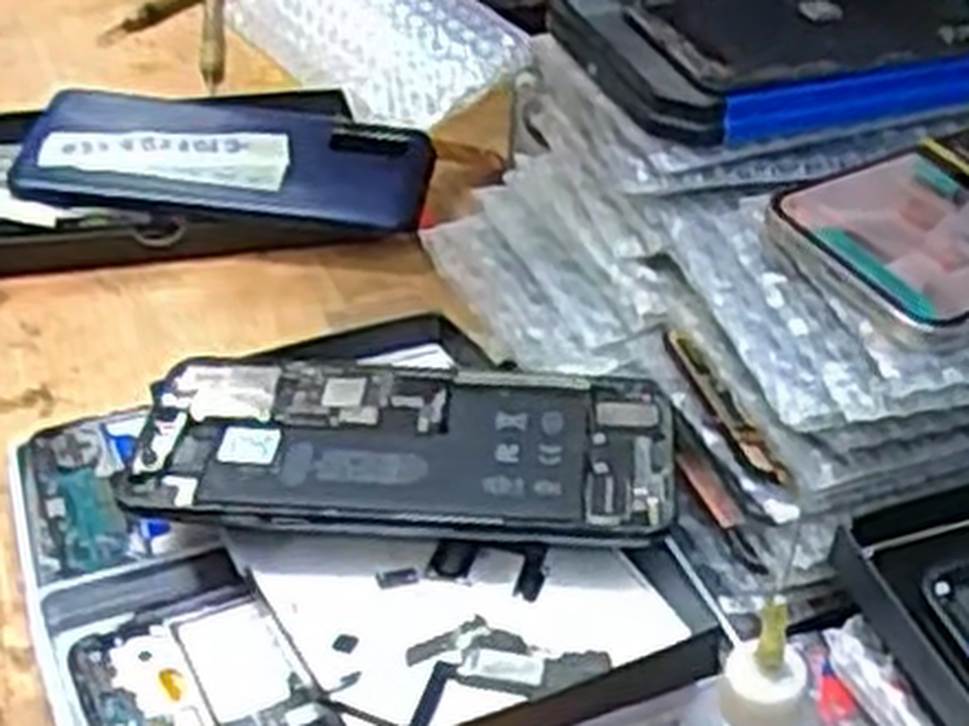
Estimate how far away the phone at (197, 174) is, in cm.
61.7
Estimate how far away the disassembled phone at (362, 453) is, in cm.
43.7
